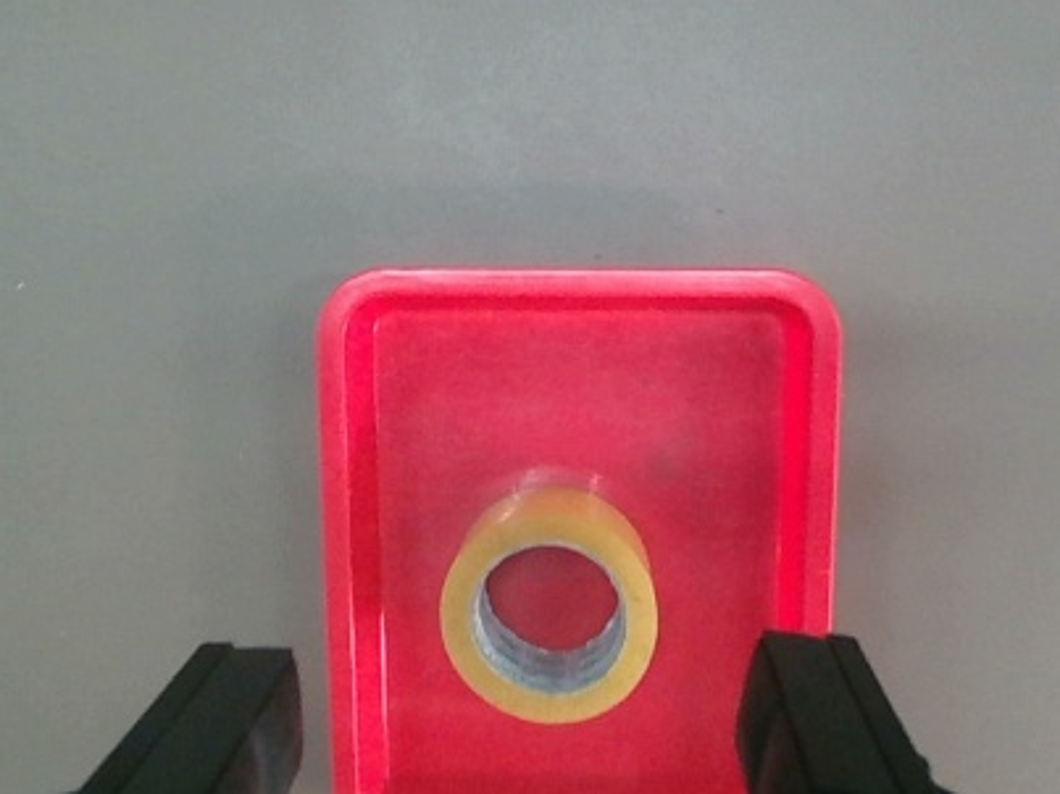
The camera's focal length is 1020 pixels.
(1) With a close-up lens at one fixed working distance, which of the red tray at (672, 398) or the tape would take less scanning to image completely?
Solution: the tape
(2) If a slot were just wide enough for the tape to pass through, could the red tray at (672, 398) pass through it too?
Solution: no
